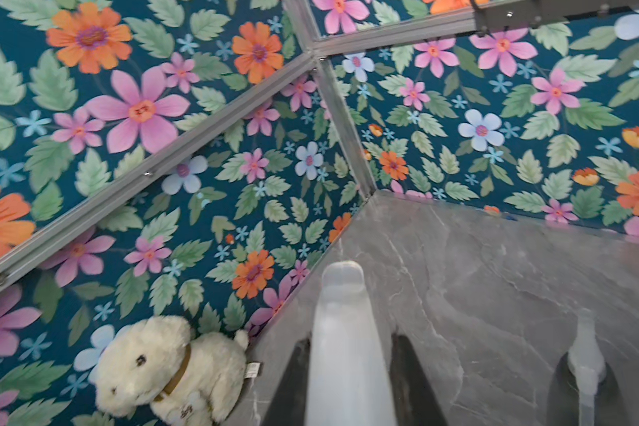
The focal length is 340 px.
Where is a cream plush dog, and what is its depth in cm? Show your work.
Pixel: (162, 370)
Opposite edges: (116, 337), (232, 408)
Apparent span = √((232 − 116)² + (408 − 337)²) = 136 px
True span ≈ 22.2 cm
Depth = focal length × true span / apparent span = 340 × 22.2 / 136 = 55.5 cm
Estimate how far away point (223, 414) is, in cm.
57.6
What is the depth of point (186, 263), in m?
0.632
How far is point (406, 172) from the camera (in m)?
0.853
